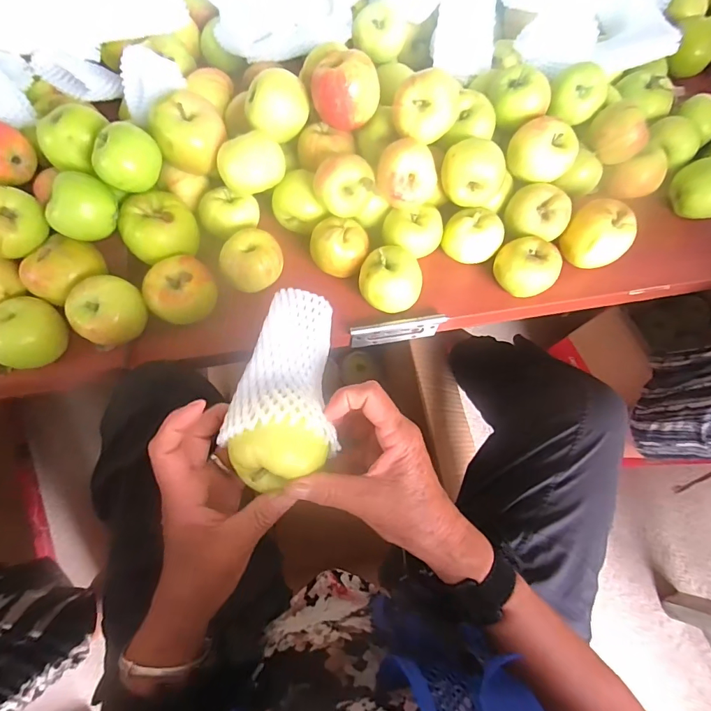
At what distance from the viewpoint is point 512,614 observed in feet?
0.896

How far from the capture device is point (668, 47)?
479 millimetres

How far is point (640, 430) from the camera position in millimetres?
603

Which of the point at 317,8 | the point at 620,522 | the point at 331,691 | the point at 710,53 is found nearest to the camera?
the point at 331,691

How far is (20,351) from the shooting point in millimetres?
382

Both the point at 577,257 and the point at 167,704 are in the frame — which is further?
the point at 577,257

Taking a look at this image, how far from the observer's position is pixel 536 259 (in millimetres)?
428

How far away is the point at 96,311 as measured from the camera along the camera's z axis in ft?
1.250

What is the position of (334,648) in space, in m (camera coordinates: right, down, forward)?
(-0.016, 0.223, 0.319)

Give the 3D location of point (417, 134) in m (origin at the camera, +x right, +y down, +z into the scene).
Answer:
(0.060, -0.215, 0.408)

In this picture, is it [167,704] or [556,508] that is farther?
[556,508]

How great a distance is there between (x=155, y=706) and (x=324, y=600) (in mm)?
182

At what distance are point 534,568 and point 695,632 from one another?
0.584 m

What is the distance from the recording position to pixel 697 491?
815 mm

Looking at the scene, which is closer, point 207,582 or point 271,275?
point 207,582

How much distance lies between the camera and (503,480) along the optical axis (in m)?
0.463

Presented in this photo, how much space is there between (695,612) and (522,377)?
53.7cm

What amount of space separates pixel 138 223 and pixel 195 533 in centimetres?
30.0

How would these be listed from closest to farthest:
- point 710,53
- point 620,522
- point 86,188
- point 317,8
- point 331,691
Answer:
point 331,691 < point 86,188 < point 317,8 < point 710,53 < point 620,522

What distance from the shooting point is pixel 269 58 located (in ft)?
1.635

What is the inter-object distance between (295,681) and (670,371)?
1.927 feet

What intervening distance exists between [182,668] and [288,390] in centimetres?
18.8

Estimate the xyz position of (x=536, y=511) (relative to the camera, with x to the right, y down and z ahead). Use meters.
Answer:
(0.188, 0.162, 0.433)
